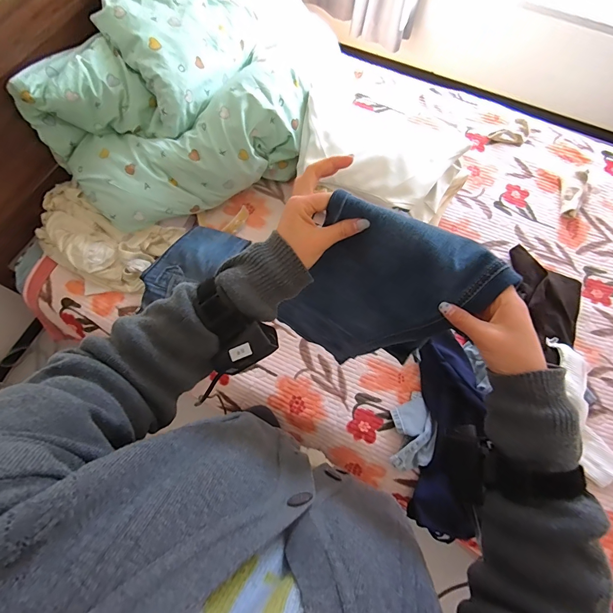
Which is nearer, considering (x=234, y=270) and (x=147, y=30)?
(x=234, y=270)

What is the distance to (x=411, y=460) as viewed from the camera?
958 millimetres

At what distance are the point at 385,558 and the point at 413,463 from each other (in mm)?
791

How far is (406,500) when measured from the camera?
3.244 ft

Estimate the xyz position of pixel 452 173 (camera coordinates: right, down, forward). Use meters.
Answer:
(0.464, -0.423, 1.138)

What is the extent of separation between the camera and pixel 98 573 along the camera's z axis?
0.544ft

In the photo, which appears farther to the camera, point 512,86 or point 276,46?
point 512,86

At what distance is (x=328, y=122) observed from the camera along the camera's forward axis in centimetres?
115.3

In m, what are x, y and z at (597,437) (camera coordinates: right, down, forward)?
(0.822, 0.369, 1.008)

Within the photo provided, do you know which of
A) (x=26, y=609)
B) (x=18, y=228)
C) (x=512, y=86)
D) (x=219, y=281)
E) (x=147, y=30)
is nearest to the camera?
(x=26, y=609)

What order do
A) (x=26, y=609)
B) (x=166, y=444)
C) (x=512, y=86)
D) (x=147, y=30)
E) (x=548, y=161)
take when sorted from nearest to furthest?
(x=26, y=609)
(x=166, y=444)
(x=147, y=30)
(x=548, y=161)
(x=512, y=86)

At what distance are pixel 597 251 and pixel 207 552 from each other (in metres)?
1.478

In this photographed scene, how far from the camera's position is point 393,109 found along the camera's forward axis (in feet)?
4.800

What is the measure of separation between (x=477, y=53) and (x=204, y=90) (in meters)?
1.542

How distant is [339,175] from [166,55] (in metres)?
0.604

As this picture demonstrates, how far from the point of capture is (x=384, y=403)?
3.412 ft

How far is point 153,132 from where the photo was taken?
3.659ft

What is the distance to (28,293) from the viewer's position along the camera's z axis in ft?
3.740

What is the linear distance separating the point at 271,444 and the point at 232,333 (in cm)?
13.4

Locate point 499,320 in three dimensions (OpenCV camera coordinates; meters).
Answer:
(0.182, 0.013, 0.337)

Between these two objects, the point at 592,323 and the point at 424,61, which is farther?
the point at 424,61

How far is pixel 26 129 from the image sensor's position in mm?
1076

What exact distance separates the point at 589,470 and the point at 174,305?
3.902 feet
